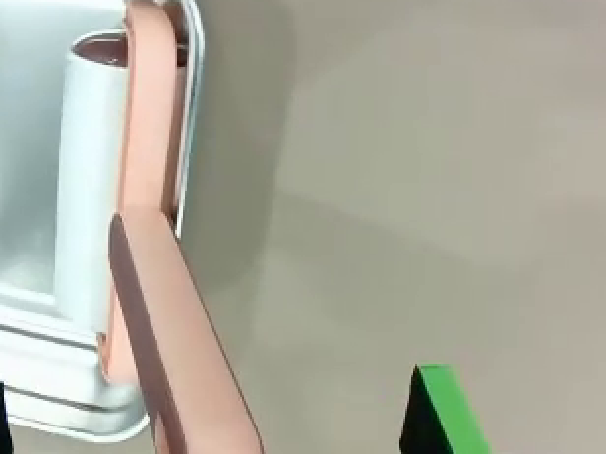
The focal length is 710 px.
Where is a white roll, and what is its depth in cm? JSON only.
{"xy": [95, 77], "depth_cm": 22.0}
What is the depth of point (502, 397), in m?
0.295
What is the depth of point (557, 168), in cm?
25.4
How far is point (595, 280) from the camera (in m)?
0.269
